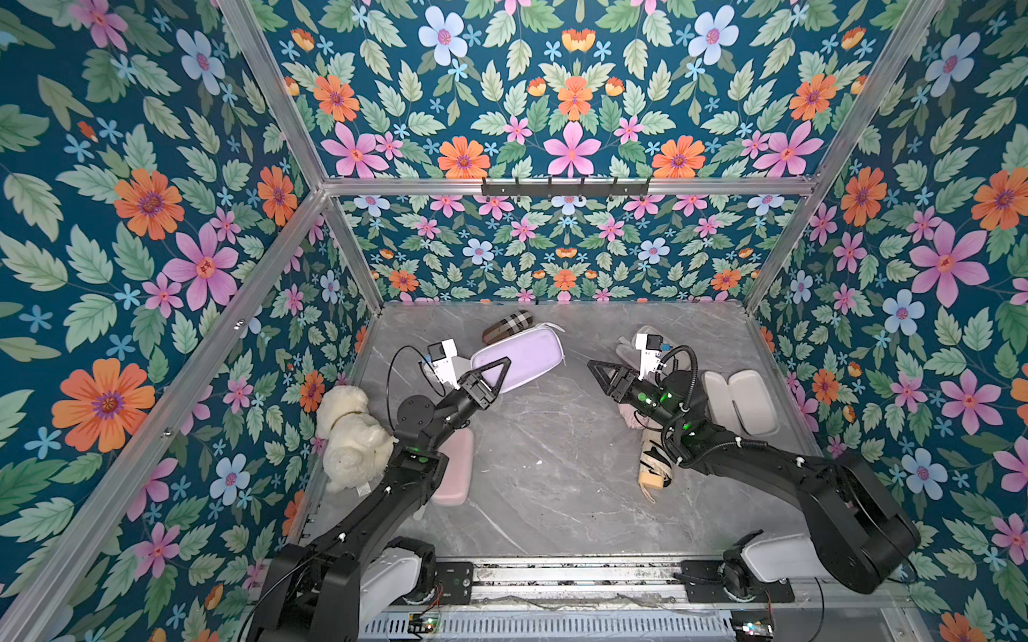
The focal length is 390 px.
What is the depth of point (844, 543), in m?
0.433
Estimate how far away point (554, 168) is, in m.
0.931
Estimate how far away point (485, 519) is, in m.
0.835
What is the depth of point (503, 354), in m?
0.728
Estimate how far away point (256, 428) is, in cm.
77.9
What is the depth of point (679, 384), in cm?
64.9
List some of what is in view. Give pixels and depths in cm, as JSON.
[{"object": "metal hook rail", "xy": [516, 190], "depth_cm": 93.6}]
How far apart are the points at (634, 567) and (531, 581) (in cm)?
20.5
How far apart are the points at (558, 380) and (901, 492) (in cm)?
74.4
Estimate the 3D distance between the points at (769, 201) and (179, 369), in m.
1.270
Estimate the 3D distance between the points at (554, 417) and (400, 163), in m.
0.710
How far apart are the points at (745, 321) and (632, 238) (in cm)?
45.7
